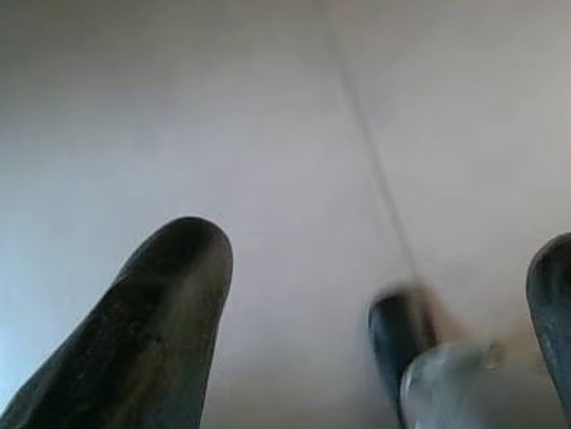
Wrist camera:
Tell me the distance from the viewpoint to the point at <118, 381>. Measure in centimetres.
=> Approx. 6.3 cm
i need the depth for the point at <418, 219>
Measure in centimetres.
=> Approx. 64.4 cm
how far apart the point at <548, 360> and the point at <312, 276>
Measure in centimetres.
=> Approx. 56.7 cm
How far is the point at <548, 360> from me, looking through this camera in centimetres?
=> Approx. 9.4 cm
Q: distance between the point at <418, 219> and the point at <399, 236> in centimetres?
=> Approx. 2.9 cm
